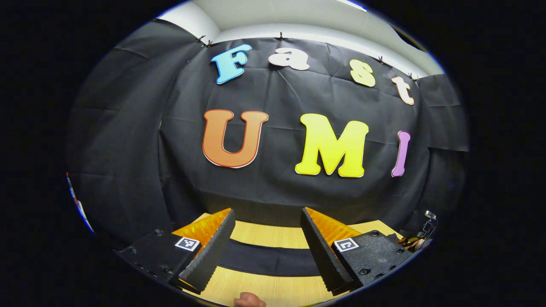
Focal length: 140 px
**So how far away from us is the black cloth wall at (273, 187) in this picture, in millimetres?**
558

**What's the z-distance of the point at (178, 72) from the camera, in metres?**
0.547

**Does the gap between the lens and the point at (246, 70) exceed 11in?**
Yes

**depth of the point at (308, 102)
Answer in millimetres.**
552

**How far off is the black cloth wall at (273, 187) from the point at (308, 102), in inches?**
17.8

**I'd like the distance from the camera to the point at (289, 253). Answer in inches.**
15.9

